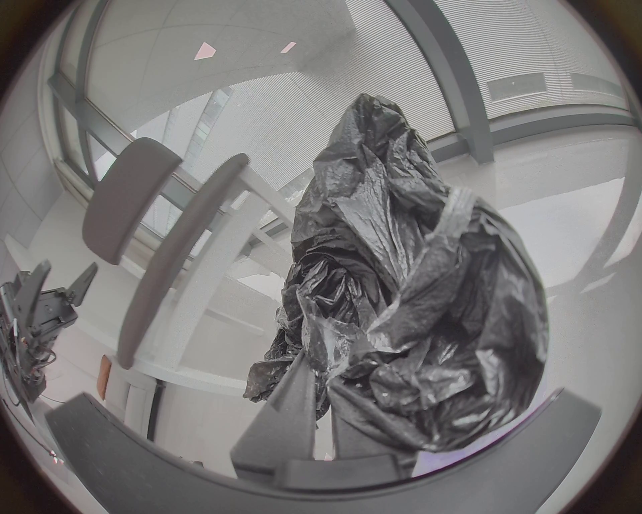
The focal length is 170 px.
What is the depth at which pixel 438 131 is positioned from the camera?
0.477m

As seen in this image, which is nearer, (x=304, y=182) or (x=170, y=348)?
(x=170, y=348)

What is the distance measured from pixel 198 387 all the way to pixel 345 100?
2.831 feet

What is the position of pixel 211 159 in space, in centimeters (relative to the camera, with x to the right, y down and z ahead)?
(-59.9, -53.8, 78.6)

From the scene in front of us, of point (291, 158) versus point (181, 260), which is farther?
point (291, 158)

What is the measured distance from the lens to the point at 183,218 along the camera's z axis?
18.2 cm

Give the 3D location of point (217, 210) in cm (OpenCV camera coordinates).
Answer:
(-13.7, -6.3, 20.8)

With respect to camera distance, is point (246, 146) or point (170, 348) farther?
point (246, 146)

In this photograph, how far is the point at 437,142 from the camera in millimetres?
487

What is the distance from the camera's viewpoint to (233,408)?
1.749ft

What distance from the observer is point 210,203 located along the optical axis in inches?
7.78

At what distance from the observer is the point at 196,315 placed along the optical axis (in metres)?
0.213

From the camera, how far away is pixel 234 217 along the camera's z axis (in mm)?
227

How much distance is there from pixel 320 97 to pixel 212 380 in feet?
2.763

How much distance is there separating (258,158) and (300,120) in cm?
29.6

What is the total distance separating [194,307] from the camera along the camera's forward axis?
209 mm

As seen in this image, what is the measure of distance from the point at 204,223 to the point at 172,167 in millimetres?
436

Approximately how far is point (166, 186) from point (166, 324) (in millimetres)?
487

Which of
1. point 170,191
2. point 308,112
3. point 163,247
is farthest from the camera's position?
point 308,112

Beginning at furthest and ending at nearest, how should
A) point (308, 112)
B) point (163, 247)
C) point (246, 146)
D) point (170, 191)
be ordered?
point (246, 146) > point (308, 112) > point (170, 191) > point (163, 247)

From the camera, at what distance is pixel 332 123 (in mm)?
561

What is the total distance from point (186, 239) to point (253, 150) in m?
0.734

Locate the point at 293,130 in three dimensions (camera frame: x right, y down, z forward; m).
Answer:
(-0.108, -0.520, 0.609)
